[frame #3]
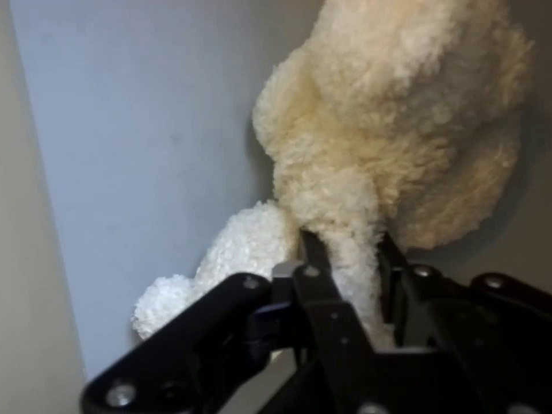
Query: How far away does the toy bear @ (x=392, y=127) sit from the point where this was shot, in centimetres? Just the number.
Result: 14.6
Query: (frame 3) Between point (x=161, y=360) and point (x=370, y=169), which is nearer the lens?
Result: point (x=161, y=360)
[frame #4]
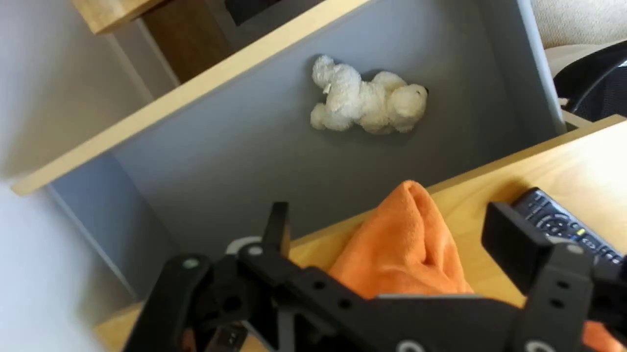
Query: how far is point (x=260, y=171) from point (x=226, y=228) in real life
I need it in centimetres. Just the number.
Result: 16.2
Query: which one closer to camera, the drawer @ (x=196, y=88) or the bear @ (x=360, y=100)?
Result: drawer
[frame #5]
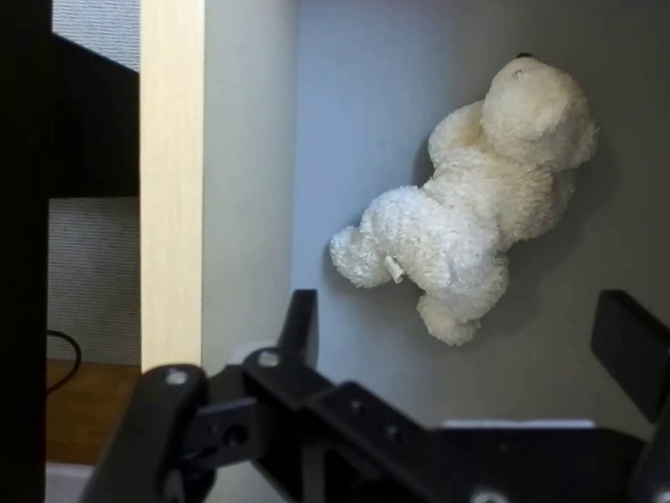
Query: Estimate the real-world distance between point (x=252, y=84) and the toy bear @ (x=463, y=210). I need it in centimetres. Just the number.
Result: 14.1
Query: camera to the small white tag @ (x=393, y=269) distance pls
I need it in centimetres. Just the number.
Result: 33.7
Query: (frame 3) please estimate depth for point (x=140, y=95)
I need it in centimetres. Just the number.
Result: 19.6
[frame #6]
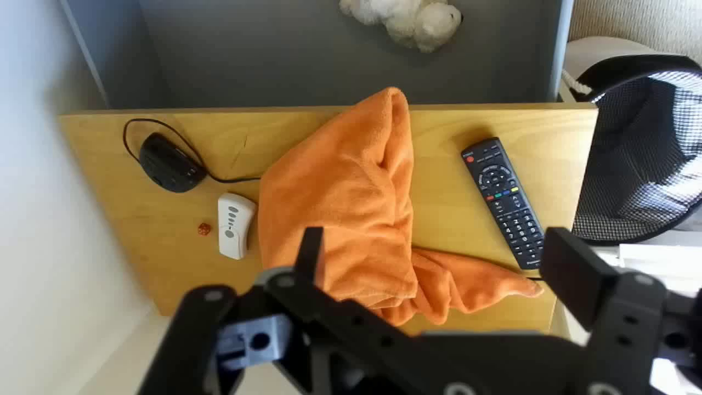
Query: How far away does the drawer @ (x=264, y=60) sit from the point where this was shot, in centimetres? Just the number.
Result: 77.9
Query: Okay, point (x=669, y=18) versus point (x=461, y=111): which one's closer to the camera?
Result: point (x=461, y=111)
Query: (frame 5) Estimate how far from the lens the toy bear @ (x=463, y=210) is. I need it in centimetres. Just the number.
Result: 30.8
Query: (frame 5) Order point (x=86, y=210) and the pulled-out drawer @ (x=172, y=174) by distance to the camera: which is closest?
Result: pulled-out drawer @ (x=172, y=174)
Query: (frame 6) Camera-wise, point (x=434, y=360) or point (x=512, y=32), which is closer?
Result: point (x=434, y=360)
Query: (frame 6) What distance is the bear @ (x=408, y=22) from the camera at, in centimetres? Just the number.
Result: 61.0
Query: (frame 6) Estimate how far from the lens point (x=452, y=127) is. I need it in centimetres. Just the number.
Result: 50.2
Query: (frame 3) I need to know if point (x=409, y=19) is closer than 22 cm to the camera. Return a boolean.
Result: True
